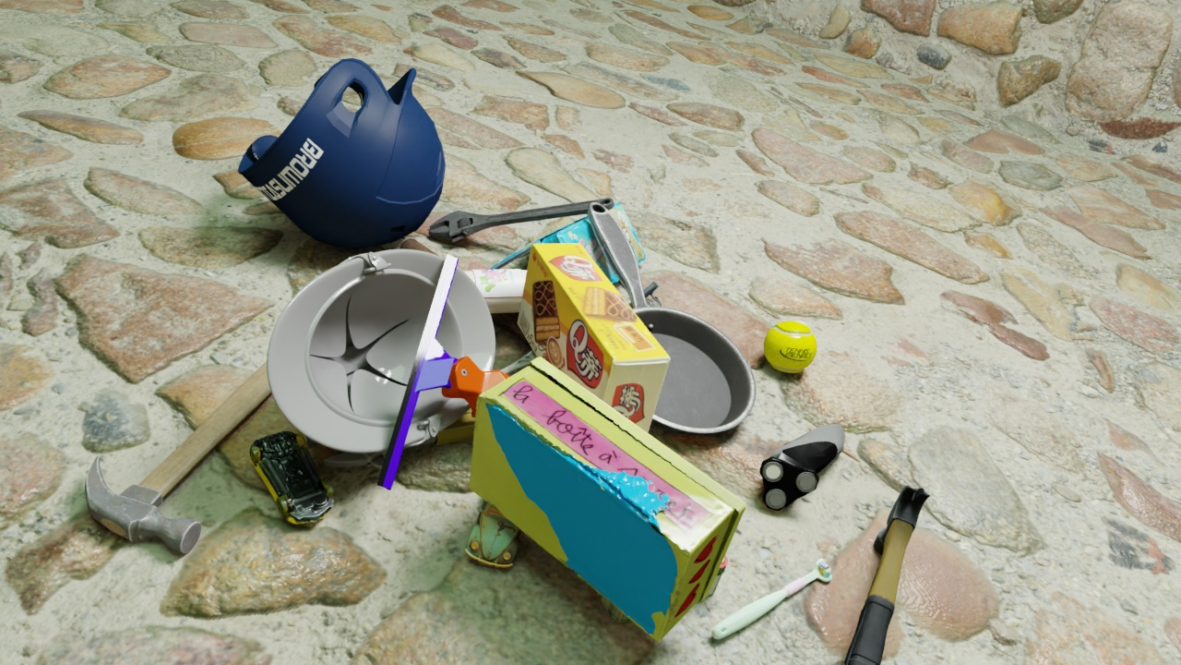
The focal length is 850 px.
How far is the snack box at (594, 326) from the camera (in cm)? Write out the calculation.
Endpoints: (527, 260), (652, 416)
True size ≈ 20.9 cm
Apparent size = √((652 − 527)² + (416 − 260)²) = 200 px
Depth = focal length × true size ÷ apparent size = 850 × 20.9 ÷ 200 = 88.8 cm
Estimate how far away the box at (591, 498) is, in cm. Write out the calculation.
Endpoints: (480, 395), (715, 586)
True size ≈ 24.7 cm
Apparent size = √((715 − 480)² + (586 − 395)²) = 303 px
Depth = focal length × true size ÷ apparent size = 850 × 24.7 ÷ 303 = 69.3 cm
